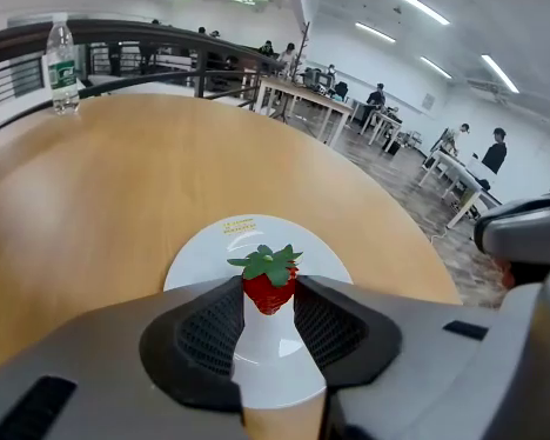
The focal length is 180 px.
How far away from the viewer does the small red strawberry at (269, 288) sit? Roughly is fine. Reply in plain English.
I'd estimate 4 inches.

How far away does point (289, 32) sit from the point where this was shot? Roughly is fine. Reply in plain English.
Approximately 128 inches.

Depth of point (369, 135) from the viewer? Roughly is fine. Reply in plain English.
167 inches from the camera.

